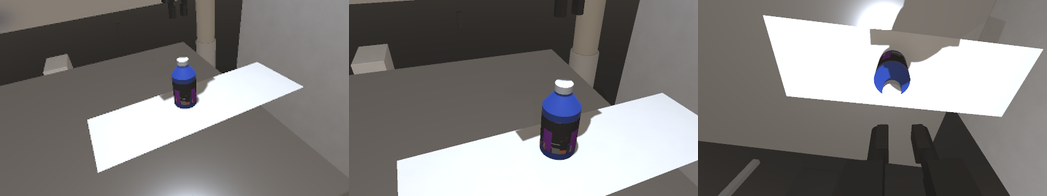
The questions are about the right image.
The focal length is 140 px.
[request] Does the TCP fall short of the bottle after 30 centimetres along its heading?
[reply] No.
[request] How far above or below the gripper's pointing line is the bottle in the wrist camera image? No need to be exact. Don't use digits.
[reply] Up: one centimetre.
